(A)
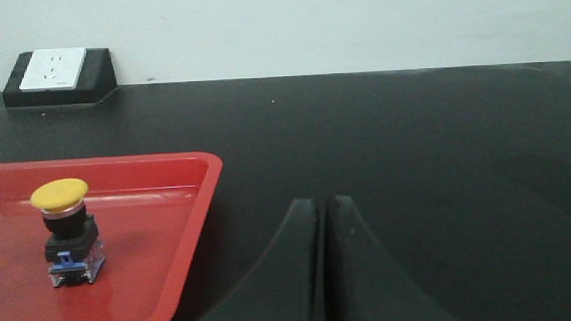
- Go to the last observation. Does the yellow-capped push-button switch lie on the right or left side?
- Left.
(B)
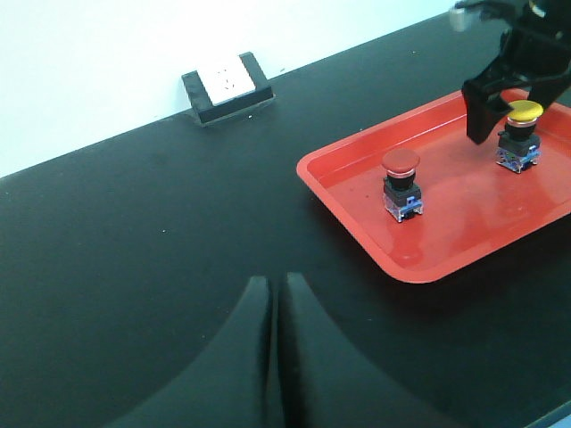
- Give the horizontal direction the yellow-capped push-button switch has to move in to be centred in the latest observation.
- Left.
